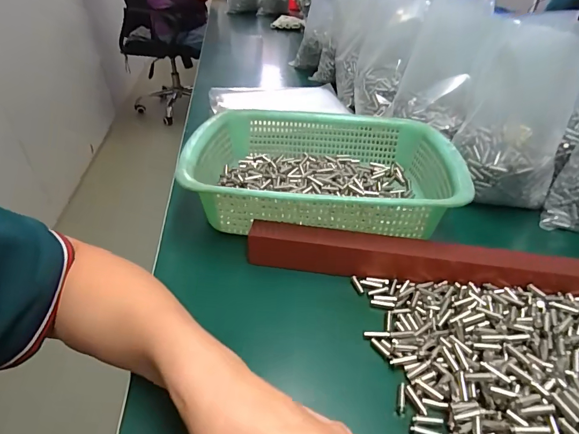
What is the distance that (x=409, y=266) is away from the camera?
0.346 m

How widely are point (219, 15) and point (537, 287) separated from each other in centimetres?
174.5

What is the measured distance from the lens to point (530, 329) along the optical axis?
0.283 meters

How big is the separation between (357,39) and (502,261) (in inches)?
22.82

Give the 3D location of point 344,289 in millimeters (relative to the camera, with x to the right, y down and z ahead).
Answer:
(54, 69, 353)

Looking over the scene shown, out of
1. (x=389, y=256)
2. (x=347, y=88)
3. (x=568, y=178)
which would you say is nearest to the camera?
(x=389, y=256)

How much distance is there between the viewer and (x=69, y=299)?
10.96 inches

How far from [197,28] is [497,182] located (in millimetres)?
2216

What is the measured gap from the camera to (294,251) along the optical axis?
1.164 feet

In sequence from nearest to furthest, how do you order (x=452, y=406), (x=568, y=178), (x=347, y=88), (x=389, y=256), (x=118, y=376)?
(x=452, y=406)
(x=389, y=256)
(x=568, y=178)
(x=118, y=376)
(x=347, y=88)

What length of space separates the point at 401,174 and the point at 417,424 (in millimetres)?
326

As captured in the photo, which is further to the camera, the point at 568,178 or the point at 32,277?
the point at 568,178

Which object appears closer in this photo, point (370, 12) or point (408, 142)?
point (408, 142)

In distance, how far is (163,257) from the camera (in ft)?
1.308

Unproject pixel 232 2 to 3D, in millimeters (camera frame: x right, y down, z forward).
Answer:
(-250, -958, 1646)

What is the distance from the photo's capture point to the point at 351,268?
356 mm

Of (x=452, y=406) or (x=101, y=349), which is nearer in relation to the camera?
(x=452, y=406)

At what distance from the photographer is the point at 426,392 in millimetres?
262

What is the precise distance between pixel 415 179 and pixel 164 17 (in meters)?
2.082

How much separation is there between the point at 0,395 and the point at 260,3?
5.273 feet

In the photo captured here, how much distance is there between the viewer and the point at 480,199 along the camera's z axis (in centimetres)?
46.5

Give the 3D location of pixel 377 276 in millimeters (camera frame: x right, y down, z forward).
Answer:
(87, 58, 357)

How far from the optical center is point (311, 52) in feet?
3.026
